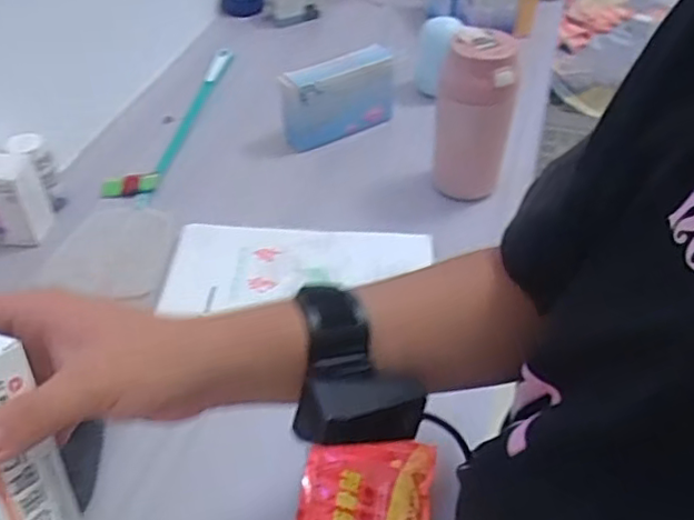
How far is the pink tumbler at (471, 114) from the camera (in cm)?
72.0
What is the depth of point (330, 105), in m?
0.827
